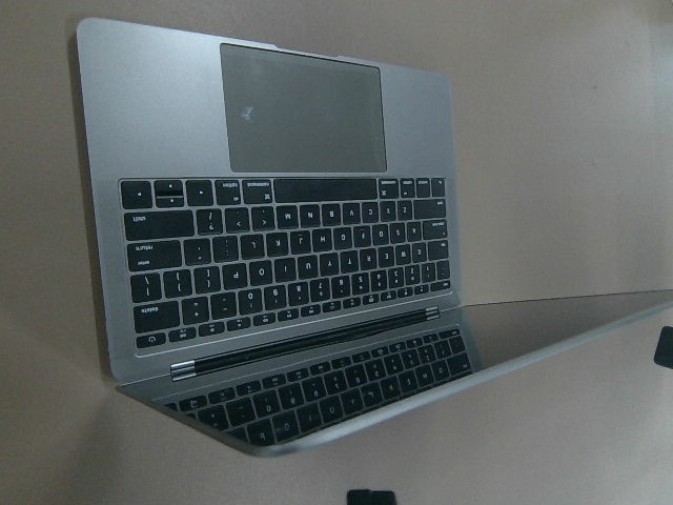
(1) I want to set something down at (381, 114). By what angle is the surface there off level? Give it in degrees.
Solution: 1
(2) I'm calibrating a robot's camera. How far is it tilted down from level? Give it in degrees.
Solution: 55
